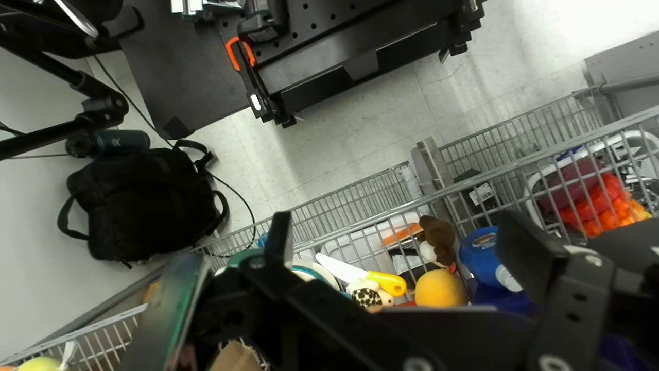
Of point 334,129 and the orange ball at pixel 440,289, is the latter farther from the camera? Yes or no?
No.

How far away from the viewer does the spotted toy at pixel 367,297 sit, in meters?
0.500 meters.

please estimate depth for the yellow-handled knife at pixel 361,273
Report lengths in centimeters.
51.9 centimeters.

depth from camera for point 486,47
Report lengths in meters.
1.122 meters.

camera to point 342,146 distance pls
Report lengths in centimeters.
123.0 centimeters.

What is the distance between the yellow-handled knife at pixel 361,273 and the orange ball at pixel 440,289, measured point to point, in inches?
4.3 inches.

